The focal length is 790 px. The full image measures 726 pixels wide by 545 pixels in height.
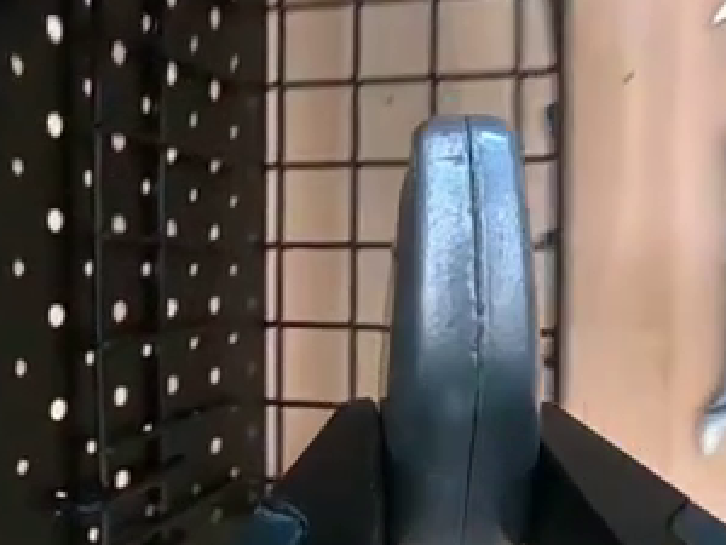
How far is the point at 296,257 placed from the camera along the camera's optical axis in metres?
0.312

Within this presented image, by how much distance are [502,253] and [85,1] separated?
0.184 meters

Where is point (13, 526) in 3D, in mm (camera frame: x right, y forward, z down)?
(-88, 199, 65)

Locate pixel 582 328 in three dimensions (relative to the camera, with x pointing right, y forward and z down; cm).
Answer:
(8.2, 29.0, 2.1)

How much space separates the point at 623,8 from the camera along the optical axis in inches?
11.21

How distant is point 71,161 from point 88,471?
0.286 feet

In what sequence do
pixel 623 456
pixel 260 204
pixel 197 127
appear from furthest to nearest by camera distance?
1. pixel 260 204
2. pixel 197 127
3. pixel 623 456

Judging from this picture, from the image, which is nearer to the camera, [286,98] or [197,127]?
[197,127]

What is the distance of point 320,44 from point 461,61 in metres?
0.056

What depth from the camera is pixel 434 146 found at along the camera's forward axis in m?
0.085

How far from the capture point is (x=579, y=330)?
0.952 feet

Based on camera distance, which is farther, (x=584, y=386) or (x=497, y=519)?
(x=584, y=386)

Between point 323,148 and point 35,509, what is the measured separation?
6.60 inches

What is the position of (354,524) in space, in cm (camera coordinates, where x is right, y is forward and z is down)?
(-0.1, 6.8, 2.2)

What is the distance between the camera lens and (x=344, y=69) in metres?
0.312

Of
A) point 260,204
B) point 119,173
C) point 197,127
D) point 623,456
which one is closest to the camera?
point 623,456

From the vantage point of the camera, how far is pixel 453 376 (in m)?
0.082

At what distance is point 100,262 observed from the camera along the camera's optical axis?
22.8cm

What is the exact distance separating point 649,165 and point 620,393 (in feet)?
0.275

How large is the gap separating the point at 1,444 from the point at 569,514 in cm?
16.3

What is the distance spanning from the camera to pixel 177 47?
26.2cm

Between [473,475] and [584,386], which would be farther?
[584,386]

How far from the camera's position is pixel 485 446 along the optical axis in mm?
83
